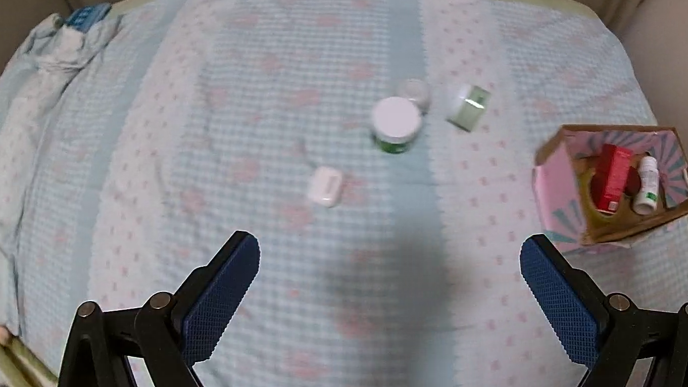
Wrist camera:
* **the open cardboard box at (x=553, y=187) depth value:** 17 in
* **the light blue checked cover depth from viewpoint:** 22 in
